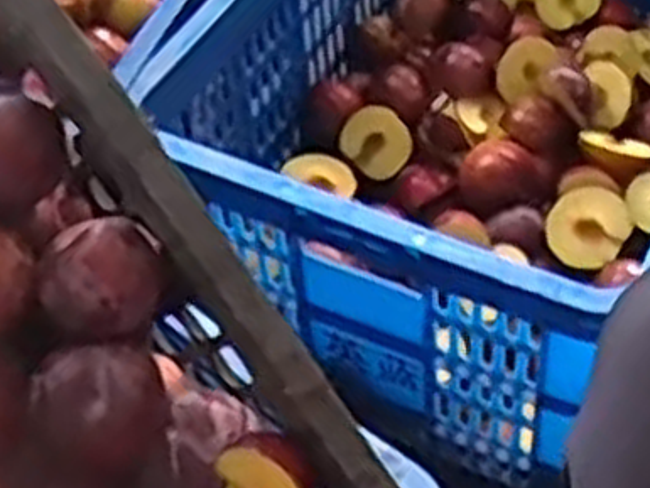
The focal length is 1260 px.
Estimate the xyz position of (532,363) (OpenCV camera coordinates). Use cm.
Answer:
(12.9, 7.4, 77.5)

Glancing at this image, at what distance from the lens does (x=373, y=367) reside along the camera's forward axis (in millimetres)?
875

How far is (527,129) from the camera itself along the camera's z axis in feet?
3.246

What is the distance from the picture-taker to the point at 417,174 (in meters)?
0.970

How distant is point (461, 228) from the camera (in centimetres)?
93.1

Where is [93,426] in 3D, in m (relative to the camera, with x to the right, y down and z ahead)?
(-0.099, 0.079, 0.569)

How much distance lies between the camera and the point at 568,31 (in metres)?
1.109

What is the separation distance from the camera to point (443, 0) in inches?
43.39

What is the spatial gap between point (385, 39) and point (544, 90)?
16.3cm

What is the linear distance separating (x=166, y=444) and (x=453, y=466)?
1.301 feet

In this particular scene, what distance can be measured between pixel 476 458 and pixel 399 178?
0.224 meters

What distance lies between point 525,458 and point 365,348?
5.27 inches

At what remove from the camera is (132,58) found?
86.3cm

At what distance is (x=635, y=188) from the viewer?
37.20 inches

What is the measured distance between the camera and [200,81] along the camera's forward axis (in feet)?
2.935

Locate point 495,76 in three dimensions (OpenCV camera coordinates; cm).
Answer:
(14.0, -13.7, 102.3)
